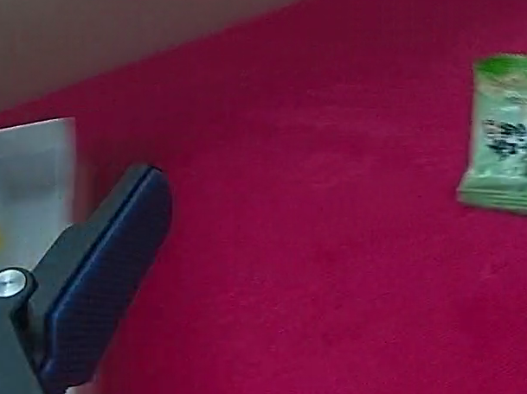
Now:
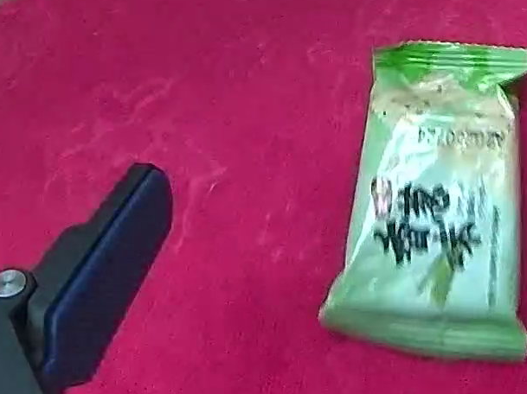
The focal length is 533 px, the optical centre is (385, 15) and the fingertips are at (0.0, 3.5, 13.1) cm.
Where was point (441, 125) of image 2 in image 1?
[518, 97]
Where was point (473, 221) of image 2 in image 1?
out of view
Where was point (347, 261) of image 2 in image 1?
[471, 165]
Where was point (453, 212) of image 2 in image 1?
out of view
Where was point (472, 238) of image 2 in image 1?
out of view
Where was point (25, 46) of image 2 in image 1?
[226, 62]
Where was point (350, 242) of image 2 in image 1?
[474, 153]
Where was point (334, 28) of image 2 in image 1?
[447, 53]
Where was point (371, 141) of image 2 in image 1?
[479, 106]
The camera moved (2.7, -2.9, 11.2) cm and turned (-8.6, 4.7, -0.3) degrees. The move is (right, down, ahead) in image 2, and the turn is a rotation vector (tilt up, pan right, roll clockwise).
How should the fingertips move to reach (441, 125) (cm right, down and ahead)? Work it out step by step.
In image 1: (518, 97)
Lens distortion: small
Corrected for the turn = (518, 97) rotated by (8.6, -4.7, 0.3) degrees = (471, 16)
Parallax in y = 16 - 125 = -109 px
Pixels from centre = 16 - 15 = 1 px
Depth = (focal length * move down - pixels from centre * move ahead) / parallax = (533 * (-2.9) - 1 * 11.2) / (-109) = (-1545.7 - 11.2) / (-109) = -1556.9 / (-109) = 14.3 cm
Right of the camera = (x - centre x) * depth / focal length = (441 - 385) * 14.3 / 533 = 1.5 cm
Down from the camera = (y - centre y) * depth / focal length = (125 - 15) * 14.3 / 533 = 3.0 cm
From the fingertips = (right, down, depth) - fingertips = (1.5, 3.0, 14.3) - (0.0, 3.5, 13.1) = (1.5, -0.5, 1.2) cm
If I closed now, would that point be between the fingertips? maybe
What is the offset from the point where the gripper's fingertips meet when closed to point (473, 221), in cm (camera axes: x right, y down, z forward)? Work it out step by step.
In image 1: out of view, so can't triangulate
Depth ≈ 11.9 cm
Right of the camera ≈ 2.1 cm
Down from the camera ≈ 4.9 cm
From the fingertips = (right, down, depth) - fingertips = (2.1, 4.9, 11.9) - (0.0, 3.5, 13.1) = (2.1, 1.4, -1.2) cm
If I closed now, would that point be between the fingertips? maybe
